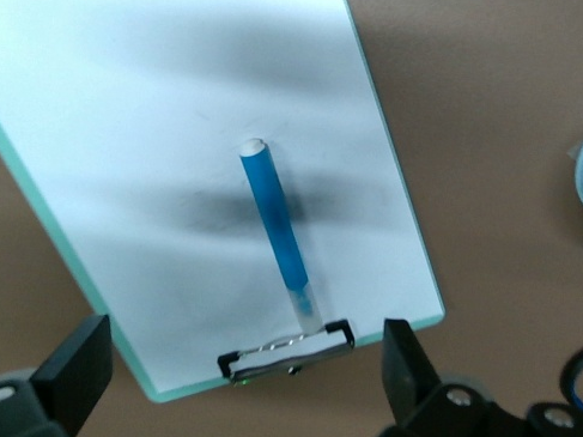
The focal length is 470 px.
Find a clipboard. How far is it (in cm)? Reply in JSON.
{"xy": [163, 24], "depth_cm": 25.3}
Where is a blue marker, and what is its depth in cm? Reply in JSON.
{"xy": [256, 156], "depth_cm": 26.3}
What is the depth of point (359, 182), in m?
0.280
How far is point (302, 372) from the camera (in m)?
0.331
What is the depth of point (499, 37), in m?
0.253
